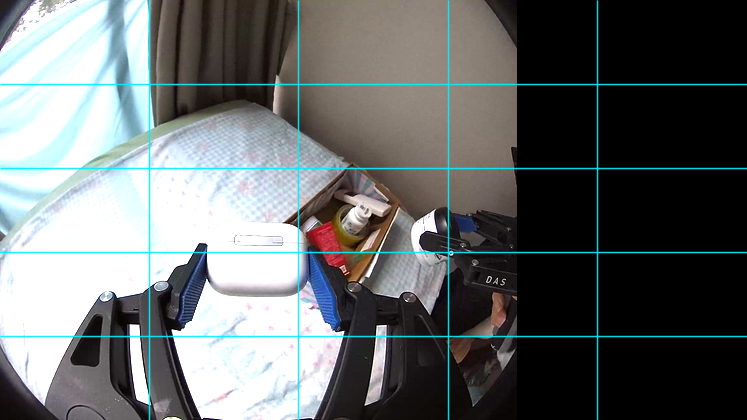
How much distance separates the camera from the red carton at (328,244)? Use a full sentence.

Relative to the camera, the red carton at (328,244) sits at a depth of 0.341 metres.

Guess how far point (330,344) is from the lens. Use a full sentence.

By my estimate, point (330,344) is 0.314 metres from the camera.

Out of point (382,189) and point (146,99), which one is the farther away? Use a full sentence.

From the camera's viewpoint, the farther of point (382,189) and point (146,99) is point (146,99).

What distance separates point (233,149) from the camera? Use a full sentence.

By my estimate, point (233,149) is 0.605 metres from the camera.

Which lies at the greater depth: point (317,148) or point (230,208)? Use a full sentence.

When point (317,148) and point (230,208) are compared by camera distance, the farther is point (317,148).

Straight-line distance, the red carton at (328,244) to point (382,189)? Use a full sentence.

The segment joining the red carton at (328,244) and point (382,189) has a length of 0.244 metres.

